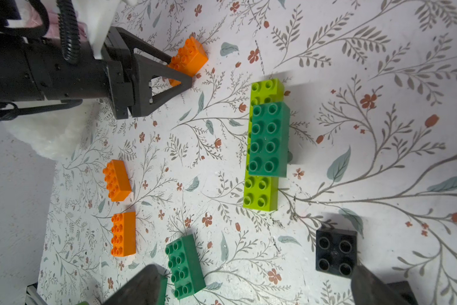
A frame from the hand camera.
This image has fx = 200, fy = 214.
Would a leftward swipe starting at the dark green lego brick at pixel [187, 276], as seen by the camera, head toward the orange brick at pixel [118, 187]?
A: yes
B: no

A

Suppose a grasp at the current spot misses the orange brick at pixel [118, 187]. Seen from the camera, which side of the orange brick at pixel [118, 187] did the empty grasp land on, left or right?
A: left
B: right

B

